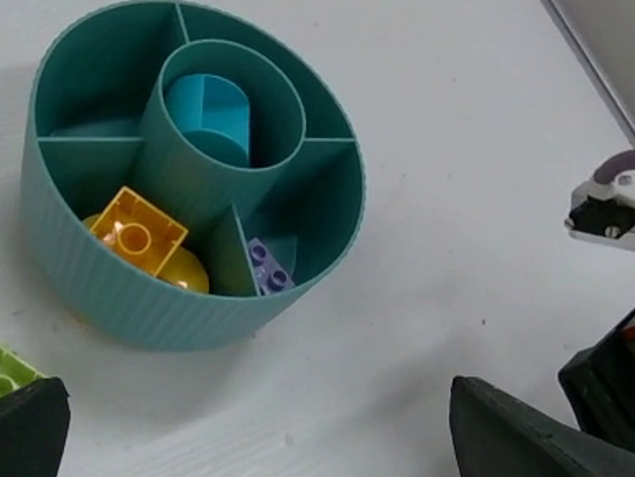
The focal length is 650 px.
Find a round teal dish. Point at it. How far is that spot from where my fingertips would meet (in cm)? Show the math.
Where the fingertips would meet: at (254, 392), depth: about 14.9 cm
Round teal dish: at (89, 147), depth: about 24.8 cm
Ahead = object depth - fingertip depth = 24.8 - 14.9 = 9.9 cm
Right of the fingertips: about -6.8 cm
Down from the fingertips: about -8.4 cm
Straight-line distance = sqrt(ahead^2 + right^2 + down^2) = sqrt(9.9^2 + (-6.8)^2 + (-8.4)^2) = 14.7 cm
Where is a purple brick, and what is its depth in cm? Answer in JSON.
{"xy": [272, 278], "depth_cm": 31.3}
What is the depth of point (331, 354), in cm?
37.3
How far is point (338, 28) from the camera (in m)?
0.478
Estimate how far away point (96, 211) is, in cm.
28.7
